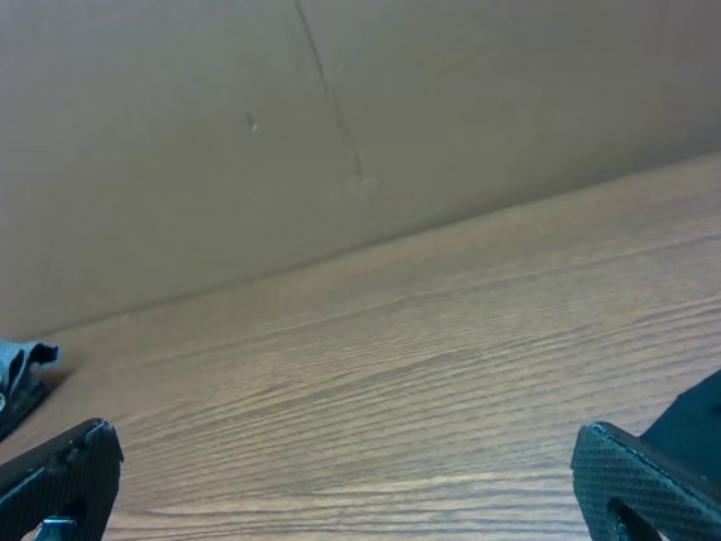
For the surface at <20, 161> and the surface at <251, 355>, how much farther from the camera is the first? 11.7 centimetres
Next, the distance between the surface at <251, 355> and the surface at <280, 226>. 20.1 centimetres
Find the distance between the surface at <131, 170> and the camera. 62.2 centimetres
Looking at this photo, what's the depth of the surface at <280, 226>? 64.9 centimetres
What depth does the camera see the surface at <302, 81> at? 54.3 centimetres
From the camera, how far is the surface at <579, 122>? 54.9 centimetres
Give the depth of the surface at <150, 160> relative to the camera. 61.1 centimetres
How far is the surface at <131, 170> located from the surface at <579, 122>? 54.8 centimetres
